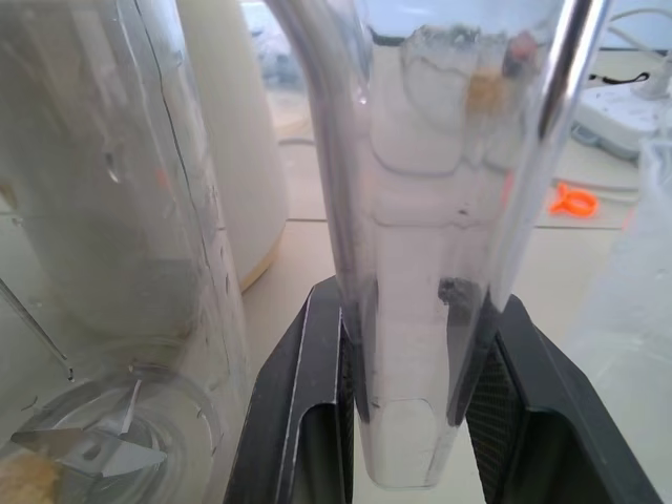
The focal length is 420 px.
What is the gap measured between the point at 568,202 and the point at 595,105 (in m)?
0.126

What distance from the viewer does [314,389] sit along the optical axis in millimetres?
61

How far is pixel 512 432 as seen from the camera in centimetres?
6.1

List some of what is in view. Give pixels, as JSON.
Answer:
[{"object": "metal blade", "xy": [88, 446]}]

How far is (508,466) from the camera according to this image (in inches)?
2.51

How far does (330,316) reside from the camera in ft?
0.231

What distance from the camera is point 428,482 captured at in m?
0.099

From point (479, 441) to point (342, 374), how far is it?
30mm

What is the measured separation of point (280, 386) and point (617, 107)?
41.9 cm

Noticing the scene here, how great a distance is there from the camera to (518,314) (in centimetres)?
7.2

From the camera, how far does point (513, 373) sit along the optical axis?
0.063 meters

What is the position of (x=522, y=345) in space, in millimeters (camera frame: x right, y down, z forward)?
(30, 15, 67)

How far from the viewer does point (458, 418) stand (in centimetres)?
8.0

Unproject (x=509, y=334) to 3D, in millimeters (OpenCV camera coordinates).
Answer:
(29, 14, 68)

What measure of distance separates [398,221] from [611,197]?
307 millimetres
